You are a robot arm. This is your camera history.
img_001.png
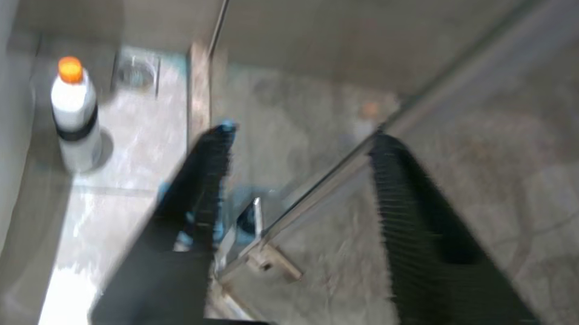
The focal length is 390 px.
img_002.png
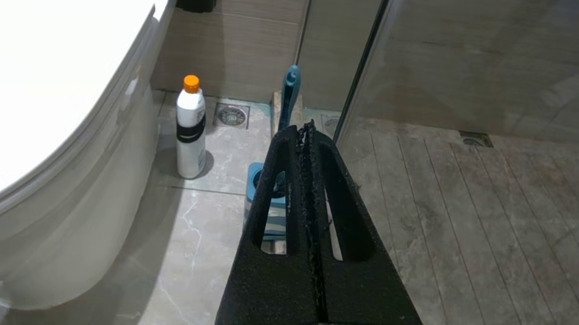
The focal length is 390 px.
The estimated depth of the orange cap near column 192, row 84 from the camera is 72.4 centimeters.
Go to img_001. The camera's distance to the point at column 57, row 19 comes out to 72.8 centimeters.
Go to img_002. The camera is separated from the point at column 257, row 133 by 100.9 centimeters.
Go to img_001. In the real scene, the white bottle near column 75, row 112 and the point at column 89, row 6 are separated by 34.6 centimeters, point to point.
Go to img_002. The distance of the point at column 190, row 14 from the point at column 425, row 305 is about 80.3 centimeters.
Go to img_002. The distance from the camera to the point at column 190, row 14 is 91.3 centimeters.
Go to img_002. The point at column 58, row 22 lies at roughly 54.9 centimeters from the camera.
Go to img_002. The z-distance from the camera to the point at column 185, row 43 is 96.5 centimeters.
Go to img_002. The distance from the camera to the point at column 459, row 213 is 88.3 centimeters.
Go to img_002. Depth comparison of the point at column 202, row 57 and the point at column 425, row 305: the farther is the point at column 202, row 57.
